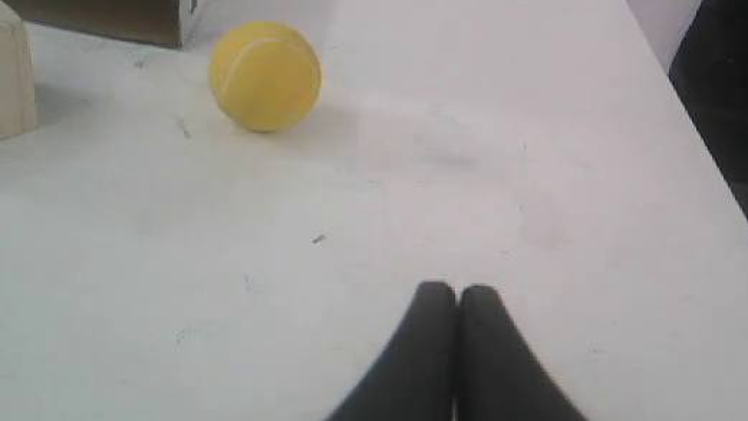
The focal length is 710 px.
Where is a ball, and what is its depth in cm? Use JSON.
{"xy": [266, 72], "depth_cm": 37.6}
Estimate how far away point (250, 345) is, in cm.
29.7
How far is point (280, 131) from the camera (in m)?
0.415
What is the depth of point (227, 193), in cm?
36.5
